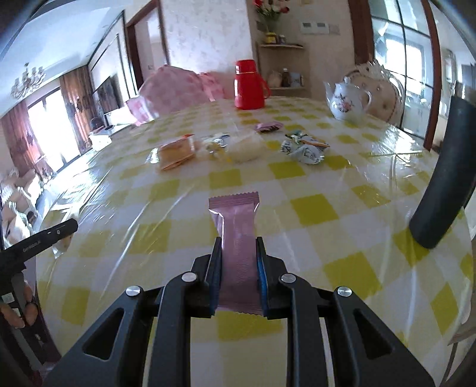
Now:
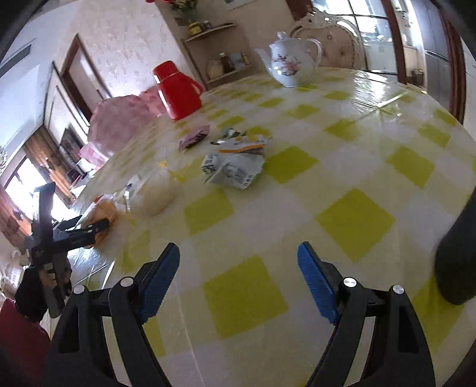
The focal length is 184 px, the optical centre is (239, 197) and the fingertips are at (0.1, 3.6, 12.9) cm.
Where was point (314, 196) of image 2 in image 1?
[351, 180]
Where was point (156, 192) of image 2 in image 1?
[254, 147]
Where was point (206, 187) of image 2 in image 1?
[284, 157]
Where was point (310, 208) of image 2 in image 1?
[349, 184]
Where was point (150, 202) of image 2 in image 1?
[248, 152]
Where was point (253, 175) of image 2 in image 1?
[319, 159]
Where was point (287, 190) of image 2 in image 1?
[337, 173]
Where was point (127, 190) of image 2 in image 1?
[219, 139]
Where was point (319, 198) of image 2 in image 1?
[353, 181]
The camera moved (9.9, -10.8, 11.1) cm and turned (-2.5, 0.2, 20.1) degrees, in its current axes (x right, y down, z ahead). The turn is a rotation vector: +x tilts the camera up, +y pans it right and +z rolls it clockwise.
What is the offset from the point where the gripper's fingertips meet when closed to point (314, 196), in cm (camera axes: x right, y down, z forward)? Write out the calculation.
In image 1: (351, 180)
Lens distortion: too large to triangulate
Depth ≈ 16.9 cm
Right of the camera ≈ 7.3 cm
Down from the camera ≈ -0.2 cm
Offset = (right, down, depth) − fingertips = (7.3, -0.2, 16.9) − (0.1, 3.6, 12.9) = (7.2, -3.8, 4.0) cm
Would closing now pinch that exact spot? no
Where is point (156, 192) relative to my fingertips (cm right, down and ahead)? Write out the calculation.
In image 1: (254, 147)
Lens distortion: too large to triangulate
Depth ≈ 22.4 cm
Right of the camera ≈ -10.9 cm
Down from the camera ≈ -0.7 cm
Offset = (right, down, depth) − fingertips = (-10.9, -0.7, 22.4) − (0.1, 3.6, 12.9) = (-11.0, -4.3, 9.5) cm
Would closing now pinch that exact spot? no
